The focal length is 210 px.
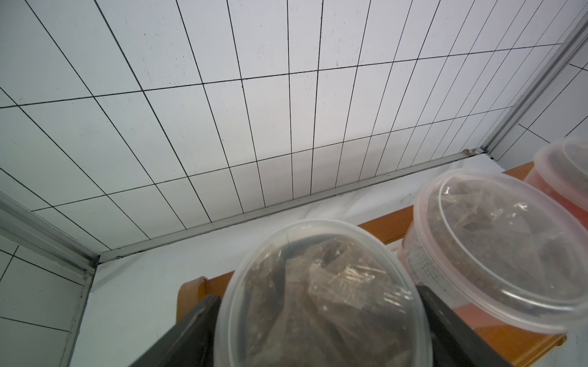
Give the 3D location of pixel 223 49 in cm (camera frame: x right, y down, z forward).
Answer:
(-10.7, -17.1, 27.9)

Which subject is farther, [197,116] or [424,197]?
[197,116]

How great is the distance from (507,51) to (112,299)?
3.118ft

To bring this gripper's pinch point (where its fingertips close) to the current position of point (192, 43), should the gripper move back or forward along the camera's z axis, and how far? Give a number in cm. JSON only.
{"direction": "forward", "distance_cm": 16.9}

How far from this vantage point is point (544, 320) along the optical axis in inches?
3.27

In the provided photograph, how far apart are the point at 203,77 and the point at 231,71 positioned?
0.041m

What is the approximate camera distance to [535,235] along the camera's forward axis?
0.101m

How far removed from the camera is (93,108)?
0.897ft

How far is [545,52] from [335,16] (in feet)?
1.971

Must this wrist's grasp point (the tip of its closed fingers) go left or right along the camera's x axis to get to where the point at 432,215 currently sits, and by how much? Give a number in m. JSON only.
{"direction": "right", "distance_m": 0.068}

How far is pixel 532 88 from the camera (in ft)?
1.906

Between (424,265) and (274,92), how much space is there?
0.315 m

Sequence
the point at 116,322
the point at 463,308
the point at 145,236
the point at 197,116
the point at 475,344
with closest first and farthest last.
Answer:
the point at 475,344 < the point at 463,308 < the point at 197,116 < the point at 116,322 < the point at 145,236

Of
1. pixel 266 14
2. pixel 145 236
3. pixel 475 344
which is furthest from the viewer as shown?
pixel 145 236

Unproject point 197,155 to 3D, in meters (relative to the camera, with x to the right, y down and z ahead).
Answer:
(-0.190, -0.048, 0.372)

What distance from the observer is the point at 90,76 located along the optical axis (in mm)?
252

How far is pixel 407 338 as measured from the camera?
71 millimetres

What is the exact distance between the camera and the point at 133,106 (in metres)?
0.288

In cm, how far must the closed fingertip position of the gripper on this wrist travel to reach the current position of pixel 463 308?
8.1

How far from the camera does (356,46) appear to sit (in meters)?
0.338

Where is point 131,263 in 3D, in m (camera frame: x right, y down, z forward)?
(-0.343, 0.151, 0.414)

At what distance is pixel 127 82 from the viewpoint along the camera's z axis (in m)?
0.267

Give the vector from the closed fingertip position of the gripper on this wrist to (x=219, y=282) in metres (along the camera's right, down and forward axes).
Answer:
(-0.055, 0.011, 0.042)

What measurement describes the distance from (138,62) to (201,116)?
3.72 inches

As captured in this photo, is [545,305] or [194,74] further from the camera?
[194,74]

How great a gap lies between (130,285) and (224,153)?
0.297 m

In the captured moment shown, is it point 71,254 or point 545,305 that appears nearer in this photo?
point 545,305
